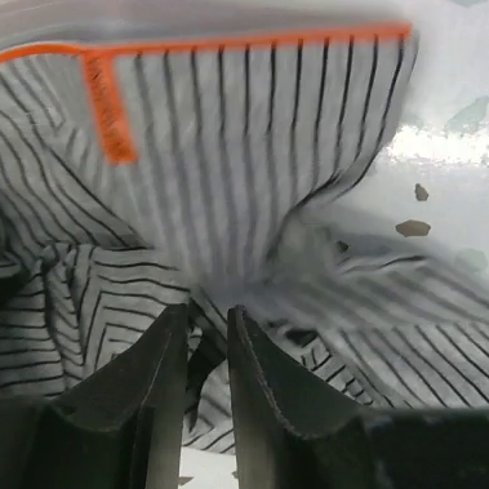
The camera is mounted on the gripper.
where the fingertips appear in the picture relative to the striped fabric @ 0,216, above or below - Below.
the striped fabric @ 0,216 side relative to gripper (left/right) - Left.
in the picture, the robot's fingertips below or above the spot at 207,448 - Above.
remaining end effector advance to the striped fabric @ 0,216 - 42 millimetres.
